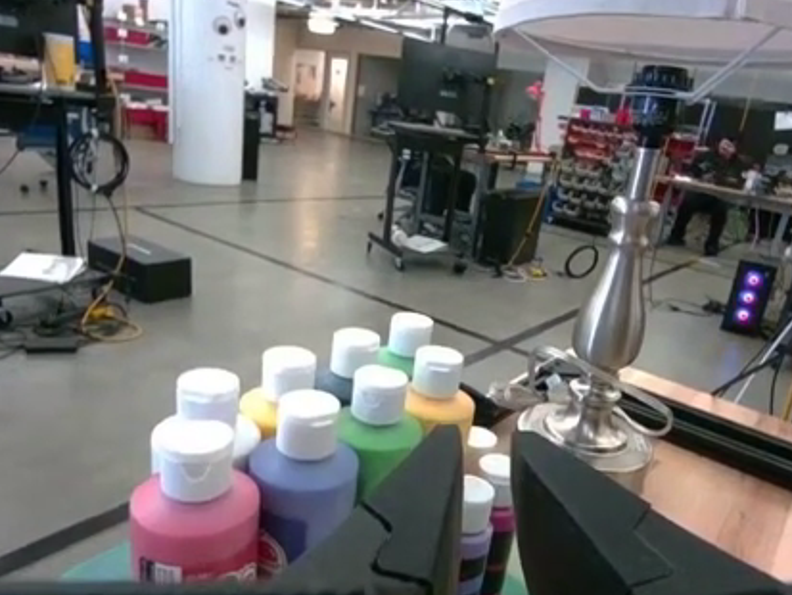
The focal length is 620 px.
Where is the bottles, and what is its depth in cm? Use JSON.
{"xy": [311, 455], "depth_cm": 27.2}
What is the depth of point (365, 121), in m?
6.309
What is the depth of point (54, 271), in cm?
282.5
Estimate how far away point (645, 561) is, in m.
0.062
